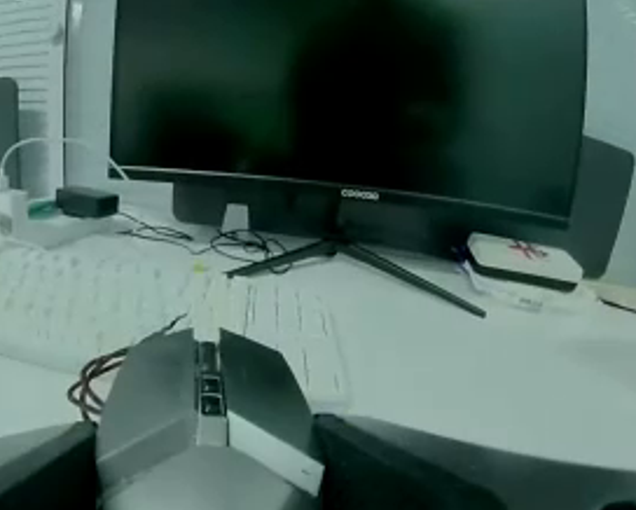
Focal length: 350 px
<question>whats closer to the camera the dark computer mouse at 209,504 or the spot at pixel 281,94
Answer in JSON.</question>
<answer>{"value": "dark computer mouse at 209,504"}</answer>
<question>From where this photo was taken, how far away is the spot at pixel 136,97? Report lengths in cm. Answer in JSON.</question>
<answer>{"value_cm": 35}</answer>
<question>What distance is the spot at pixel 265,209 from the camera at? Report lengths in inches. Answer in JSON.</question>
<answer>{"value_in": 21}</answer>
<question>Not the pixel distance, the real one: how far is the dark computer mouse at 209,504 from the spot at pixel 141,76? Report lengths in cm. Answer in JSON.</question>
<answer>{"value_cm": 42}</answer>
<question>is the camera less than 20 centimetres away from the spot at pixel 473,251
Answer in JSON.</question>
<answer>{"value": false}</answer>
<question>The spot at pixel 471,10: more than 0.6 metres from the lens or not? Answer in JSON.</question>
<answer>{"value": false}</answer>
